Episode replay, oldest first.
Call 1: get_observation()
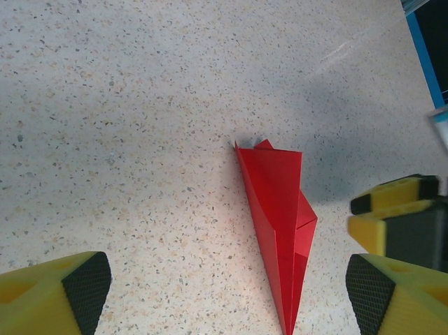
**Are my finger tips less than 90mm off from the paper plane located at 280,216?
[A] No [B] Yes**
A

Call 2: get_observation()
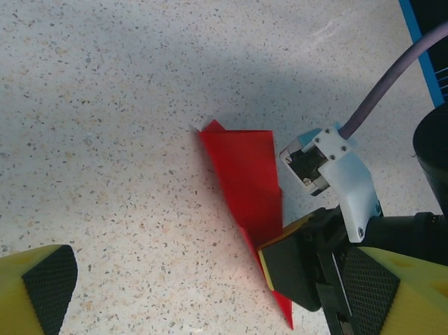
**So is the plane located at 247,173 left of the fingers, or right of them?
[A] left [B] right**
B

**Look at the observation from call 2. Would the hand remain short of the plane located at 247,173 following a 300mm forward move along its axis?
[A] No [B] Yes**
A

